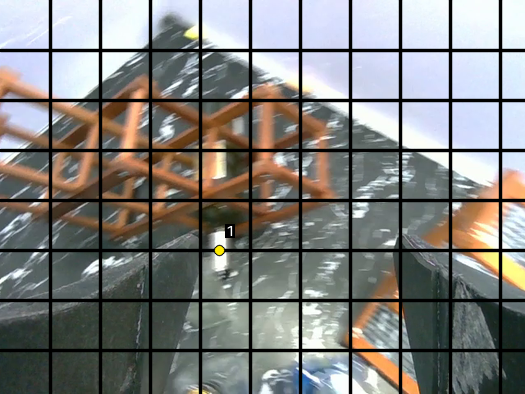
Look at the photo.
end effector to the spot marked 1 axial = 7.9 inches.
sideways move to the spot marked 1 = Left 5.2 inches.
